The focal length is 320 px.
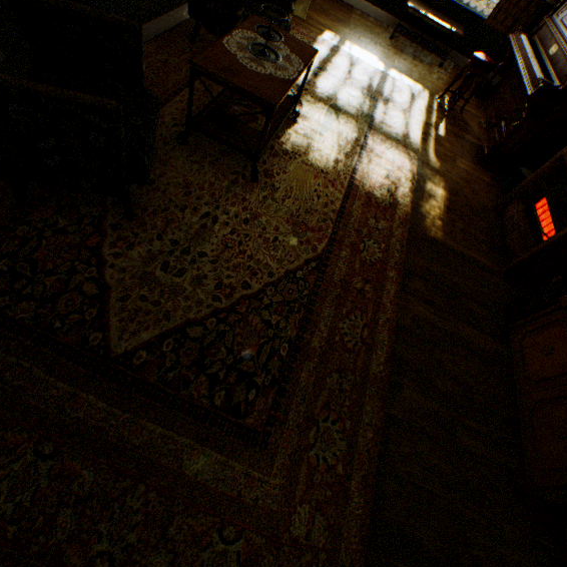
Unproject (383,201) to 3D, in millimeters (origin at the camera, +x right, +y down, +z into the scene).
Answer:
(1051, -860, 3439)

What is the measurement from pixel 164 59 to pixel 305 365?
3564 millimetres

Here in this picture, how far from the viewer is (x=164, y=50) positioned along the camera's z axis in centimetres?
357

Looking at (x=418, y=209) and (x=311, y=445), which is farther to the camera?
(x=418, y=209)

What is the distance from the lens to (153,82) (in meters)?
3.20

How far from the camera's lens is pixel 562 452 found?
6.91 ft

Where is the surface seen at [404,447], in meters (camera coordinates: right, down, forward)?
(0.80, 1.08, 2.12)

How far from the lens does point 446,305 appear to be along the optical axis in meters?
2.97

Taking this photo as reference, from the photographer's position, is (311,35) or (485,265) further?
(311,35)

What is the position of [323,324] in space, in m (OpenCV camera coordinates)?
(0.29, 0.30, 2.38)

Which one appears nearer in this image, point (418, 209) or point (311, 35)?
point (418, 209)

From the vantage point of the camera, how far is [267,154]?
320 cm

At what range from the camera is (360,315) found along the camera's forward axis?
8.31ft

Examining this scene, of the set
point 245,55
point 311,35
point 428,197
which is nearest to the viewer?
point 245,55

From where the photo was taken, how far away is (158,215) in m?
2.39

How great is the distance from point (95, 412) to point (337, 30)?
22.3 ft

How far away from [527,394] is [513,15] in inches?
280

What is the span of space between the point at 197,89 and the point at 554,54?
15.9 ft

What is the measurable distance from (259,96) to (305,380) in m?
2.03

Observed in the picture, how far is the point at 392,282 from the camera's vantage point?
2.84m

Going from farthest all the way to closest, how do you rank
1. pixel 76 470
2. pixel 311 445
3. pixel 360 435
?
pixel 360 435 > pixel 311 445 > pixel 76 470

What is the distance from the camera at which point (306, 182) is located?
3.17 m

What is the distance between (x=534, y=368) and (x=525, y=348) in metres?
0.21
